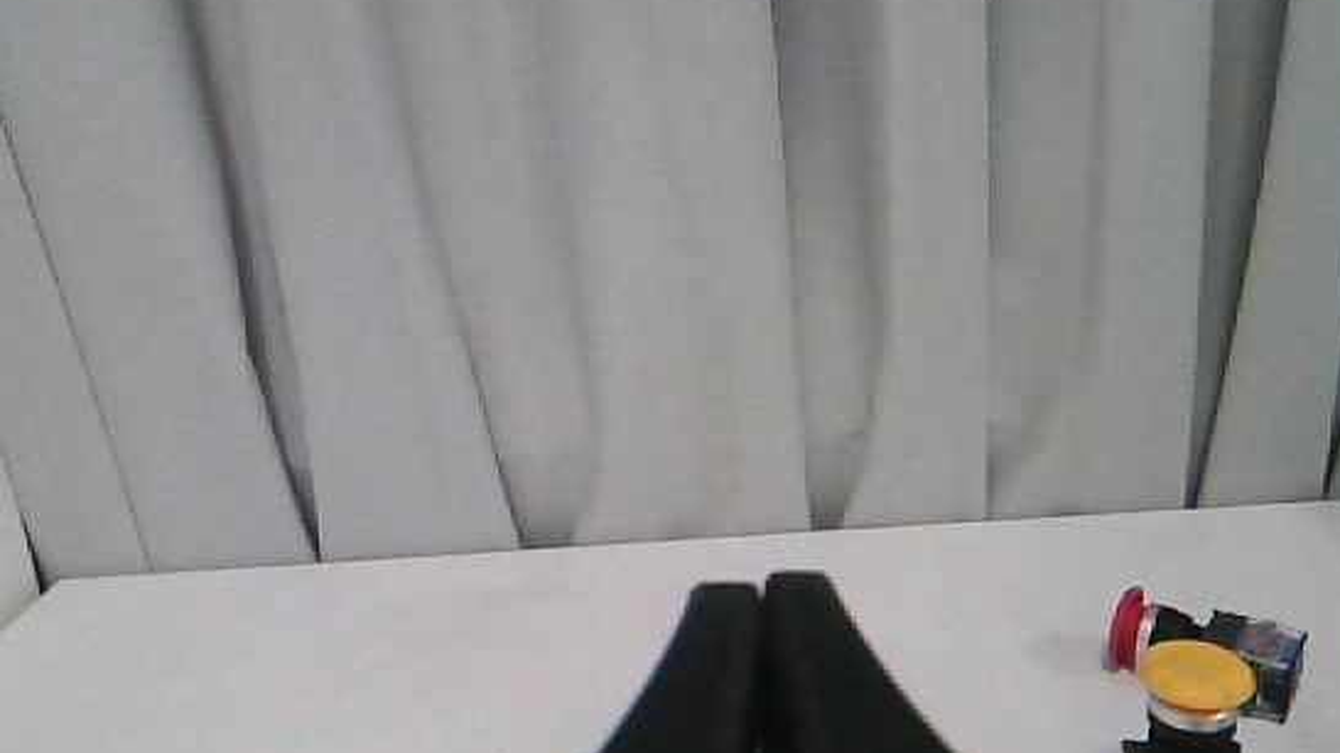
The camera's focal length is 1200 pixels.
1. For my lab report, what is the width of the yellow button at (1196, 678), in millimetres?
37
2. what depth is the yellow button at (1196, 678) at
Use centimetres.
40.2
